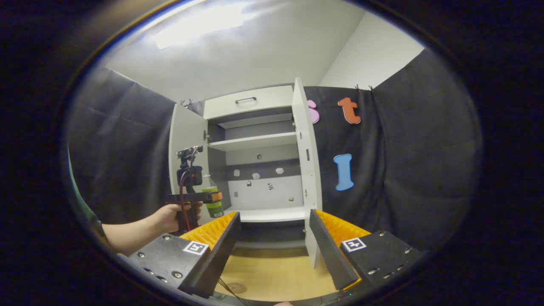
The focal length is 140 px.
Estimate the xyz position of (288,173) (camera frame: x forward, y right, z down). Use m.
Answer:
(0.882, 0.105, 0.129)

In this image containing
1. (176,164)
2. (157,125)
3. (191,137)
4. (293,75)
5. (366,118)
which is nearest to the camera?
(176,164)

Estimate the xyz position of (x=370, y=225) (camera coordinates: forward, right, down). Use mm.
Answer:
(875, 926, 734)

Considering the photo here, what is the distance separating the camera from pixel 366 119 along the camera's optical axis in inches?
37.58

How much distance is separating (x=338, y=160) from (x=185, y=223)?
1.009 m

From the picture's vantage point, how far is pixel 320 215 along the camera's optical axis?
128mm

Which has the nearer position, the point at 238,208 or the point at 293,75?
the point at 238,208

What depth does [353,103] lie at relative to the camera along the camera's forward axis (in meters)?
0.982

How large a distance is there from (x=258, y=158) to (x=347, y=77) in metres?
1.797

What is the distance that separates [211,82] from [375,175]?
289.6 cm

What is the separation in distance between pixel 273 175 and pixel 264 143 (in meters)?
0.262

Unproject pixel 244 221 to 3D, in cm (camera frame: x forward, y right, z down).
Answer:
(62.3, -14.6, 38.2)

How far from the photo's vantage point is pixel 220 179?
78.4 cm

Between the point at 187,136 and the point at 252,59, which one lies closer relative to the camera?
the point at 187,136

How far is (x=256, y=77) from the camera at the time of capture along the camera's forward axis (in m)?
2.146

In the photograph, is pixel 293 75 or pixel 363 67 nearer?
pixel 363 67

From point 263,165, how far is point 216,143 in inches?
14.30

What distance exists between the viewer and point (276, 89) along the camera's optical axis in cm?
66.6

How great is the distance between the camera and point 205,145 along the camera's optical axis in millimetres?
625

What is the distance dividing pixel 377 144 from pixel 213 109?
49.76 inches

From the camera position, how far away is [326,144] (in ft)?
3.153

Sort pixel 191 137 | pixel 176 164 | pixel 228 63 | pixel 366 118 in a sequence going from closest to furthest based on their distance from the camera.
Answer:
pixel 176 164
pixel 191 137
pixel 366 118
pixel 228 63

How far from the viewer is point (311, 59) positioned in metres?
1.734
